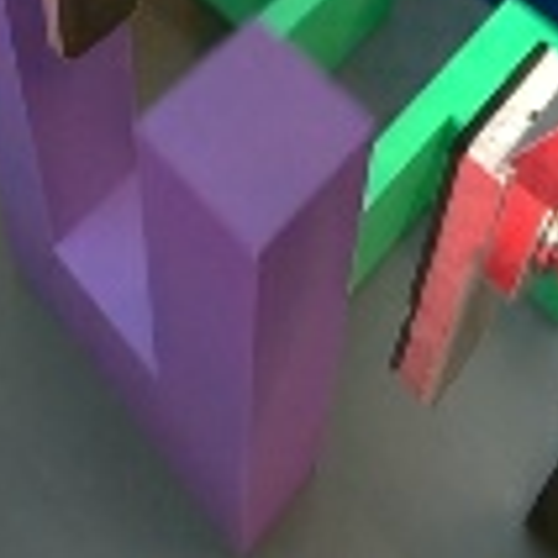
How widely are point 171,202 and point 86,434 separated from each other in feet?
0.315

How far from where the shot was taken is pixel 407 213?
257 mm

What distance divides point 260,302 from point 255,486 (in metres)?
0.059

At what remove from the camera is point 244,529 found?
20.1 centimetres

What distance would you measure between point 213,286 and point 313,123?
0.091 ft

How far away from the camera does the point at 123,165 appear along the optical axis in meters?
0.216

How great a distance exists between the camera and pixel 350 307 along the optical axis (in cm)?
24.9

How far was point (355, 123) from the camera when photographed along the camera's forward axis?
144 mm

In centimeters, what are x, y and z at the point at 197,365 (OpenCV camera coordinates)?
(-1.7, 1.4, 17.1)

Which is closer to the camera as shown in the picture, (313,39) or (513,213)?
(513,213)

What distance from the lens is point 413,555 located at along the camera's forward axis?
21.6 centimetres

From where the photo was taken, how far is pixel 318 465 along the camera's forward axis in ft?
0.739

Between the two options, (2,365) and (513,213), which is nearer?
(513,213)

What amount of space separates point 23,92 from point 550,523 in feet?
0.490

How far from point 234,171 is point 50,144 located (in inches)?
2.72

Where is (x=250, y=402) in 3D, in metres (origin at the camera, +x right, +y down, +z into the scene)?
(-0.006, 0.018, 0.161)

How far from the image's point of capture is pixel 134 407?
22.0 cm

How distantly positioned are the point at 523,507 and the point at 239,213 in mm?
126

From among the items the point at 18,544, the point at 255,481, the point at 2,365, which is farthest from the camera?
the point at 2,365

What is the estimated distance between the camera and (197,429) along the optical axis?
189 millimetres

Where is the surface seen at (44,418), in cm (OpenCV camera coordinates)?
(-6.6, 2.9, 22.5)

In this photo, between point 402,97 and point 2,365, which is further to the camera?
point 402,97

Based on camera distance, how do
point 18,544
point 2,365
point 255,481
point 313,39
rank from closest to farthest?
1. point 255,481
2. point 18,544
3. point 2,365
4. point 313,39
